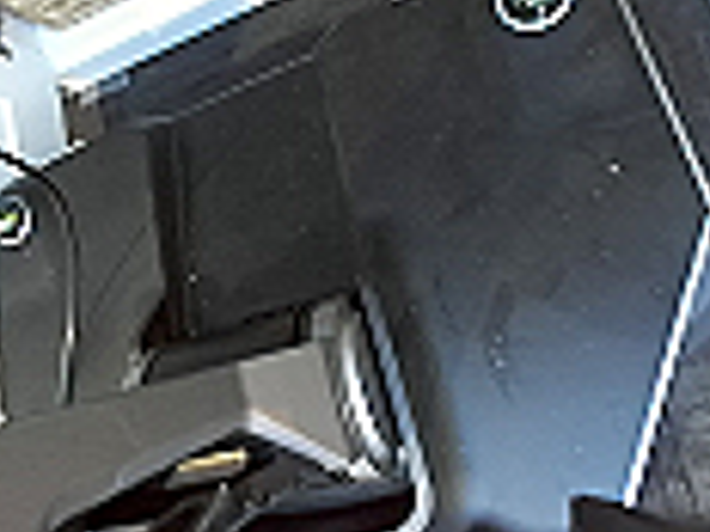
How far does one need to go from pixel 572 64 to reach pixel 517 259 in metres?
0.150

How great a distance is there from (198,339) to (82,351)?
0.618 ft

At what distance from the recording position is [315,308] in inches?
14.65

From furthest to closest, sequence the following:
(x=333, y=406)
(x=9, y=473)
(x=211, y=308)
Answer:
(x=211, y=308)
(x=333, y=406)
(x=9, y=473)

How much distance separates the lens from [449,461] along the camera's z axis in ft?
1.279

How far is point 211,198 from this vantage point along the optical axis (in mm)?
525

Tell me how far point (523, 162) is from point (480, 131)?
0.133 ft

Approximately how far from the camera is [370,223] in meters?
0.435

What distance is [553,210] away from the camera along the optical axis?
1.296ft

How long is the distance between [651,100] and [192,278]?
1.319ft

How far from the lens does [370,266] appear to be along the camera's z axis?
430 mm

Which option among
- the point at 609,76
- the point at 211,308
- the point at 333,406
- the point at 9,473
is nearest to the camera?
the point at 9,473

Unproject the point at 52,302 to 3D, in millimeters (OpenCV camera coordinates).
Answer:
(-310, 38, 523)

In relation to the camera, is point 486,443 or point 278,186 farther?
point 278,186

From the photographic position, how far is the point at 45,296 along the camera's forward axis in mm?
526

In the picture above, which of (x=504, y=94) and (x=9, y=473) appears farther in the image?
(x=504, y=94)

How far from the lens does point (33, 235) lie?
541mm

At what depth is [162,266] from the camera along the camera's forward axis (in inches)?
19.34

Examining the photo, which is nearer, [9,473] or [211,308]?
[9,473]

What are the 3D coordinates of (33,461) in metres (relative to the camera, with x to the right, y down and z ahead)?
(-0.094, 0.057, 0.149)

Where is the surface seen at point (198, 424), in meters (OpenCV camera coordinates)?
(-0.067, 0.068, 0.224)

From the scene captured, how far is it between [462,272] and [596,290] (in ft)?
0.296

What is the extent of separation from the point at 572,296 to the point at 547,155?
10.4 cm
